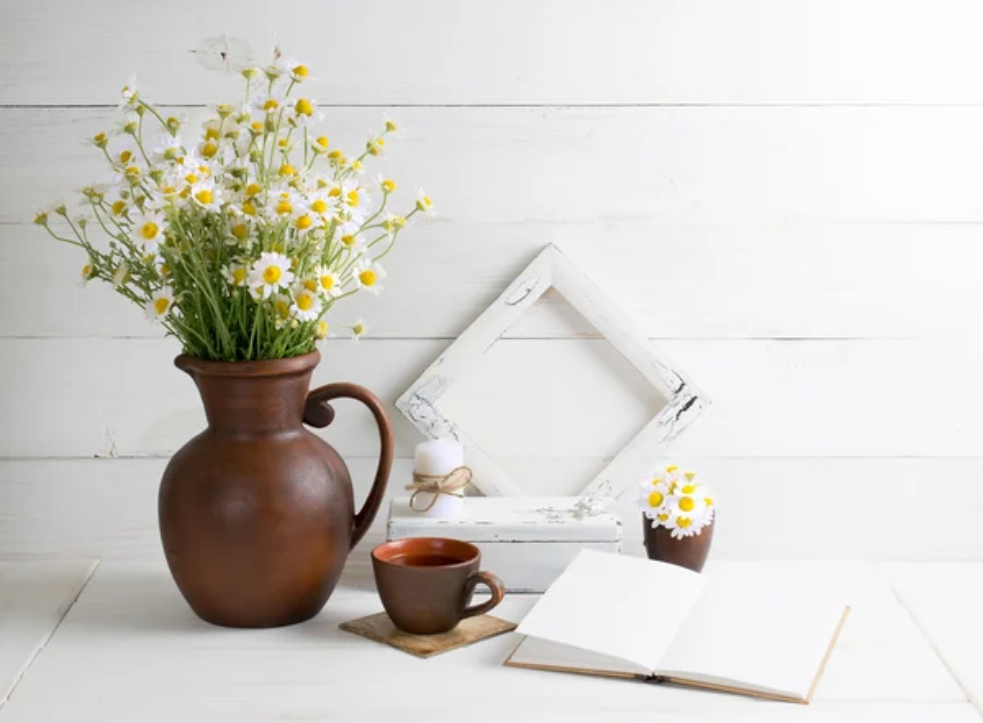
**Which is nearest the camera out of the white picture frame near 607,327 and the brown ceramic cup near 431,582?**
brown ceramic cup

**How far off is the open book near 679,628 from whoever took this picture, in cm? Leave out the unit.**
143.9

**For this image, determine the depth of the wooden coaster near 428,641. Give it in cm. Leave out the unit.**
146.3

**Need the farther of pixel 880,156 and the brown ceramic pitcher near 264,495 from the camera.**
pixel 880,156

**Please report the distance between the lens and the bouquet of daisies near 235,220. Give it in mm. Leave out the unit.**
1430

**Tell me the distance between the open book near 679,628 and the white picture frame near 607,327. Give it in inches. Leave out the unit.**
13.4

